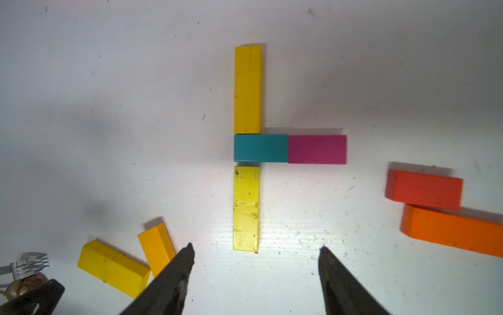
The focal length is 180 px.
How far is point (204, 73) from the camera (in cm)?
21.5
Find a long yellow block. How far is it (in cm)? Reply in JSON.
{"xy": [247, 90], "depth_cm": 19.4}
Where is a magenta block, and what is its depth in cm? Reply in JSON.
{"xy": [317, 149], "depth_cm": 18.5}
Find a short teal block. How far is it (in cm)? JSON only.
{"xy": [260, 148], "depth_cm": 19.3}
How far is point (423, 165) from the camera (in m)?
0.186
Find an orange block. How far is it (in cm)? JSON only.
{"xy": [452, 231], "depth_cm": 17.2}
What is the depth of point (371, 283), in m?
0.195
